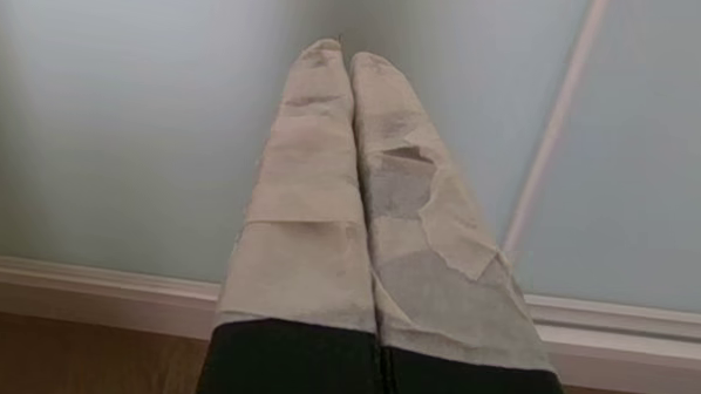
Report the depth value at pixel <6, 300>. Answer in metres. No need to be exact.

About 0.93 metres

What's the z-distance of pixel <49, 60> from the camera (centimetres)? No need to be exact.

About 69 centimetres

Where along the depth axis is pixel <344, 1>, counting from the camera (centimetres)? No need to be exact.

About 64 centimetres

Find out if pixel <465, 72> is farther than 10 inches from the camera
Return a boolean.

True

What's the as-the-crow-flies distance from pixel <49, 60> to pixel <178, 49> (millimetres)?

About 131 millimetres

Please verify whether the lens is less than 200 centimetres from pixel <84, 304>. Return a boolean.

True

